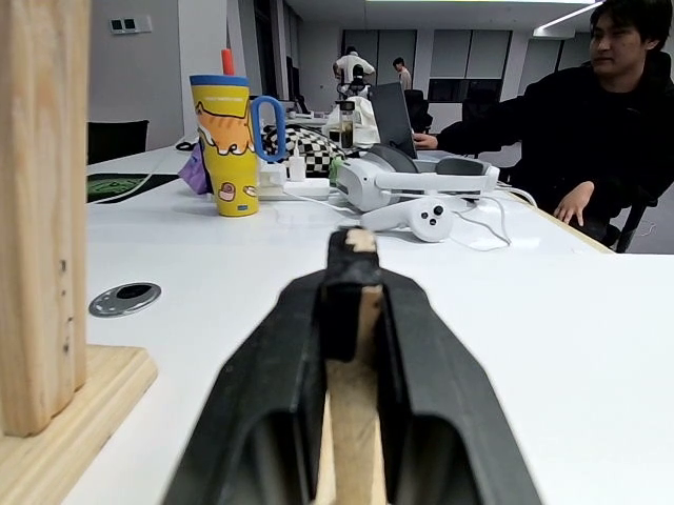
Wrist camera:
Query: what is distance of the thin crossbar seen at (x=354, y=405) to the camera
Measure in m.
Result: 0.082
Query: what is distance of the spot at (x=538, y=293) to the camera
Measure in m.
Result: 0.314
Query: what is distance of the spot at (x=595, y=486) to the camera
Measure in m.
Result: 0.151
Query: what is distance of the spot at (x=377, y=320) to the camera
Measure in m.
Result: 0.073
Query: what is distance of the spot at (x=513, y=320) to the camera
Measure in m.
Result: 0.274
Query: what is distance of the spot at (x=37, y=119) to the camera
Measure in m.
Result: 0.112
